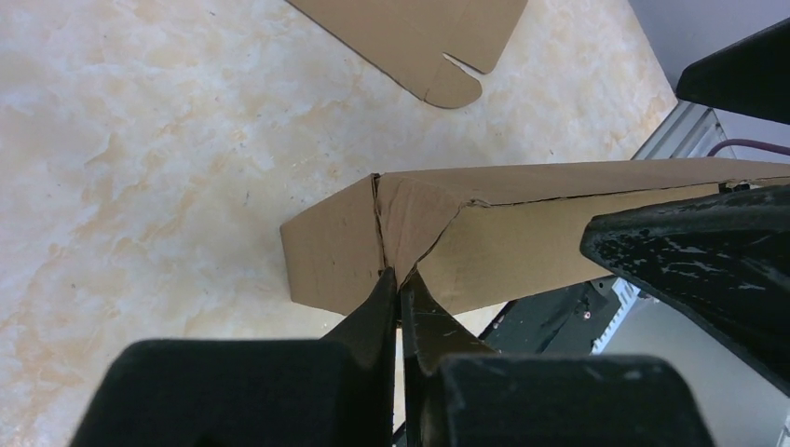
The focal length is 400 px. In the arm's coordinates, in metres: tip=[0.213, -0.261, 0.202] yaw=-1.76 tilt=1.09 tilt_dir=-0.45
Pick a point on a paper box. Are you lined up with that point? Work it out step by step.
Paper box: at (418, 228)
Going straight down, the gripper lands at: (353, 278)
Gap right in the picture ≈ -0.004 m
Gap up in the picture ≈ 0.015 m
Picture right, in the arm's axes = (cos(yaw), sin(yaw)) = (cos(-1.76), sin(-1.76)) = (-0.188, -0.982)
Picture up, in the arm's axes = (-sin(yaw), cos(yaw)) = (0.982, -0.188)
Move = gap right × picture right + gap up × picture up = -0.004 × (-0.188, -0.982) + 0.015 × (0.982, -0.188) = (0.015, 0.001) m
New position = tip + move = (0.213, -0.261) + (0.015, 0.001) = (0.228, -0.260) m
Length of the move = √(0.015² + 0.001²) = 0.015 m
Lined up (within 0.02 m)? 0.015 < 0.02, so yes
